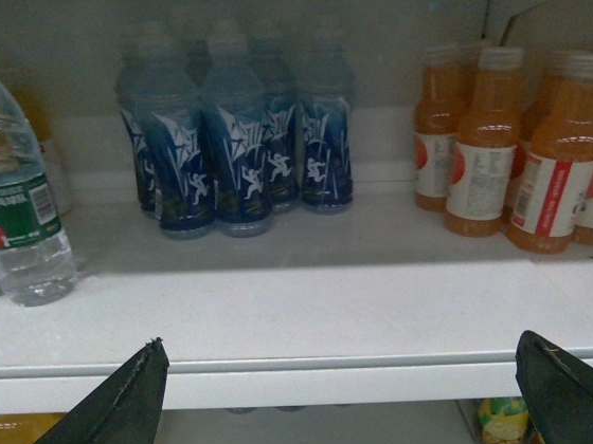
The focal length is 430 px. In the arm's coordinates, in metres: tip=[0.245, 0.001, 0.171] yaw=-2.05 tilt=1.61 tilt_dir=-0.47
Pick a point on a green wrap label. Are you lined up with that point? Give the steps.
Green wrap label: at (11, 189)
Spot straight below the gripper: below the picture
Error right in the picture ≈ -0.237 m
Error up in the picture ≈ 0.245 m
Picture right, in the arm's axes = (cos(yaw), sin(yaw)) = (cos(-2.05), sin(-2.05)) = (-0.461, -0.887)
Picture up, in the arm's axes = (-sin(yaw), cos(yaw)) = (0.887, -0.461)
Move = error right × picture right + error up × picture up = -0.237 × (-0.461, -0.887) + 0.245 × (0.887, -0.461) = (0.327, 0.097) m
Goal = tip + move = (0.245, 0.001) + (0.327, 0.097) = (0.572, 0.098) m
Length of the move = √(0.327² + 0.097²) = 0.341 m
Lined up (within 0.02 m)? 0.341 ≥ 0.02, so no
